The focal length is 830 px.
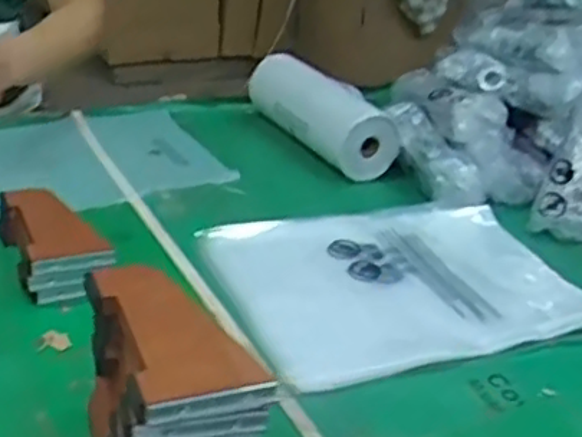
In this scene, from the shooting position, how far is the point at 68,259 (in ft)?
2.505

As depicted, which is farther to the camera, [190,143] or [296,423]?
[190,143]

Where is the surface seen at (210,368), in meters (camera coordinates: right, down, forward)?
(-0.048, 0.089, 0.490)

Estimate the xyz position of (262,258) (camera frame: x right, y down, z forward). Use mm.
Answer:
(-31, 42, 881)

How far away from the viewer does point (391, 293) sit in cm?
84.9

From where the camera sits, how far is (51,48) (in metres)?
1.112

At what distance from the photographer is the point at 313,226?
972 millimetres

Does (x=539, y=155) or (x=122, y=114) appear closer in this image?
(x=539, y=155)

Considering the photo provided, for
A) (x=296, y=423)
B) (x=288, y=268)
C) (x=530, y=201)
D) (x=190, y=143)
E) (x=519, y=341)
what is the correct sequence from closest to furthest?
(x=296, y=423)
(x=519, y=341)
(x=288, y=268)
(x=530, y=201)
(x=190, y=143)

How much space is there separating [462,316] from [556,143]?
33.8 centimetres

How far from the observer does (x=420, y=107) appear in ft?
3.630

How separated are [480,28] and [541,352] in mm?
569

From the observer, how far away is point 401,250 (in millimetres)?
912

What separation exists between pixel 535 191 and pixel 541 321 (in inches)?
10.04

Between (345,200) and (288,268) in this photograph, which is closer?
(288,268)

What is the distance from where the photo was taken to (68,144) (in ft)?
3.621

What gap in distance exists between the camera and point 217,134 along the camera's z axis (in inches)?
48.02

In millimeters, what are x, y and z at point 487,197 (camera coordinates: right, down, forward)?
(247, -26, 1047)

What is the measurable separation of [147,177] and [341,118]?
0.267 meters

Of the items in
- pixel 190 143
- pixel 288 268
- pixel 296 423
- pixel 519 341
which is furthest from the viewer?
pixel 190 143

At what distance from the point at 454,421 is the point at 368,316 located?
0.589 ft

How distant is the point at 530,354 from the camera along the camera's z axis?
76.1 centimetres
